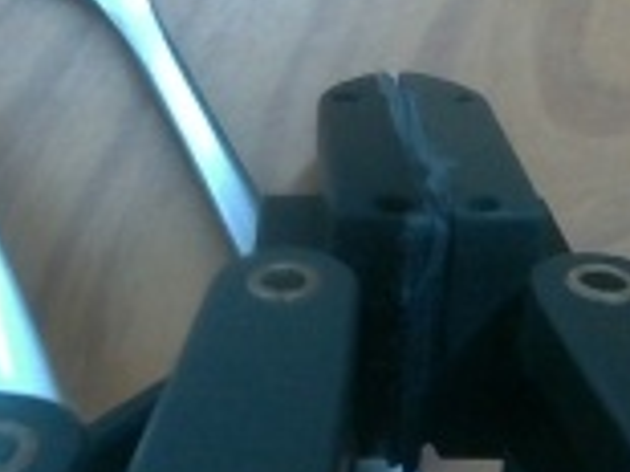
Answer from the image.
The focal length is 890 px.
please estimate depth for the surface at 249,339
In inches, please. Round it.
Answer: 3 in
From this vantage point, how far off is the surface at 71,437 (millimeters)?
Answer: 65 mm
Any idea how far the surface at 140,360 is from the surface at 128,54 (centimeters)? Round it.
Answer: 4 cm
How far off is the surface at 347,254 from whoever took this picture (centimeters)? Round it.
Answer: 8 cm
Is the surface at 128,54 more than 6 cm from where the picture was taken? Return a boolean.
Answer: true
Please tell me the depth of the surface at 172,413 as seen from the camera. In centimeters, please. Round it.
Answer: 6 cm
